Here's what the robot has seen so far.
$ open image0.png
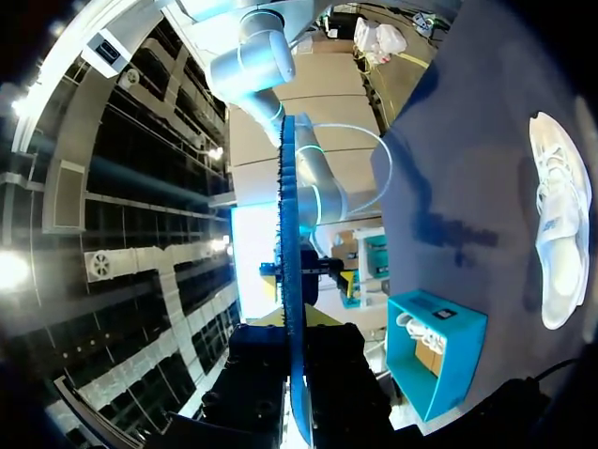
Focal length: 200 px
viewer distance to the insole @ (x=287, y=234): 0.08 meters.
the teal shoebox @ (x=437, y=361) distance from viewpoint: 0.42 meters.
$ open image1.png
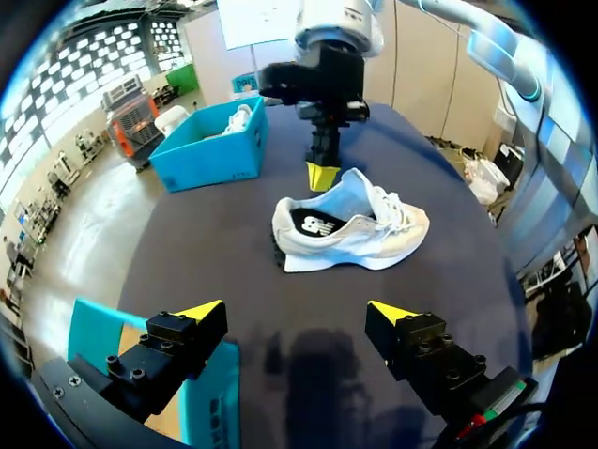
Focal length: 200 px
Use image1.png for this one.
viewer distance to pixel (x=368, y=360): 0.23 meters.
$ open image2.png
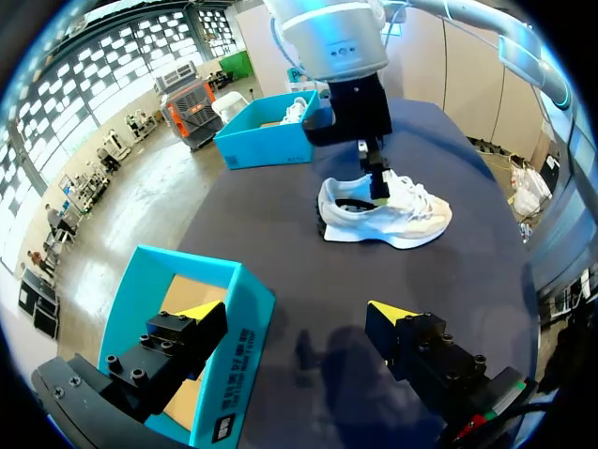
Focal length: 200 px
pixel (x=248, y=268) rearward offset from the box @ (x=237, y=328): 0.18 meters.
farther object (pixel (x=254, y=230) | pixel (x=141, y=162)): Pixel (x=141, y=162).
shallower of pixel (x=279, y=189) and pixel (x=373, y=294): Pixel (x=373, y=294).
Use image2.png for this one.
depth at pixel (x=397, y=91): 1.66 meters.
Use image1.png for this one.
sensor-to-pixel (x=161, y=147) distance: 0.46 meters.
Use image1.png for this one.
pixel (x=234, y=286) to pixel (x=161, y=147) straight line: 0.48 meters.
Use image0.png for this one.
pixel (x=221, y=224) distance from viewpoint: 6.33 meters.
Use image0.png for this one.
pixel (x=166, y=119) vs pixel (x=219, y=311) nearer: Pixel (x=166, y=119).
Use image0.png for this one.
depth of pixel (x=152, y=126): 3.54 meters.
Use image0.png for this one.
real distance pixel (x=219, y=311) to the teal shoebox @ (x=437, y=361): 6.42 meters.
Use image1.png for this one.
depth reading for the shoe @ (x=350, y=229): 0.26 meters.
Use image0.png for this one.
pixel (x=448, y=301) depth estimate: 0.43 meters.
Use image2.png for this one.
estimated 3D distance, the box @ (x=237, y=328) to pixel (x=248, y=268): 0.18 meters.
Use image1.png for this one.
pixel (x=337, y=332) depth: 0.26 meters.
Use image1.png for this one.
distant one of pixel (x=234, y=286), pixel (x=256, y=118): Pixel (x=256, y=118).
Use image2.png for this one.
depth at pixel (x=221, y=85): 6.05 meters.
